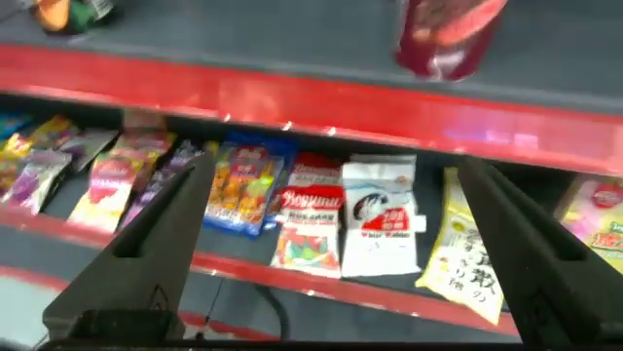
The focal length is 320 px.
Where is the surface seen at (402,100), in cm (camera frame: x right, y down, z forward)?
(6.6, -5.5, 22.9)

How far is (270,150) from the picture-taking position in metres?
0.710

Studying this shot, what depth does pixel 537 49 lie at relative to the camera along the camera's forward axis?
250 mm

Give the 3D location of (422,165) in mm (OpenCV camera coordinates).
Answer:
(249, -28, 707)

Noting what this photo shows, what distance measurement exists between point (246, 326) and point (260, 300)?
74 mm

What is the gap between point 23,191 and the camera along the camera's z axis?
27.42 inches

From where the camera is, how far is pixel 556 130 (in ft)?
0.717

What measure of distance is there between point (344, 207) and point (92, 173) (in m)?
0.546

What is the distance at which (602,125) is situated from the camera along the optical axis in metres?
0.212

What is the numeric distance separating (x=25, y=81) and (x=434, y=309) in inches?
24.71

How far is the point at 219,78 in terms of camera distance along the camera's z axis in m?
0.251

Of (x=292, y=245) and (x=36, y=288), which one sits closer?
(x=292, y=245)

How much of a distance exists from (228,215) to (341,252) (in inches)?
8.87

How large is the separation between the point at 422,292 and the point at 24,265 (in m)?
1.182

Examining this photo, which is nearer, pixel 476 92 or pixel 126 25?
pixel 476 92

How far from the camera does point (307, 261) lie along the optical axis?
577mm

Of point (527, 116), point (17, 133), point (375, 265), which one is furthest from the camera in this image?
point (17, 133)

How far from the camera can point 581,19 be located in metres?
0.284

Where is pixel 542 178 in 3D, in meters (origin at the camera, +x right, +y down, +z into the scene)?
(0.485, 0.001, 0.665)

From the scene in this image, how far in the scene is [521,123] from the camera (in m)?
0.221

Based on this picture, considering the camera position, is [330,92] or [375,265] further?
[375,265]

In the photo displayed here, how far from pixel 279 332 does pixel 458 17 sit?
872 mm

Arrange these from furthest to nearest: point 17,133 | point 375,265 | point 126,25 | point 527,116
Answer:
point 17,133, point 375,265, point 126,25, point 527,116
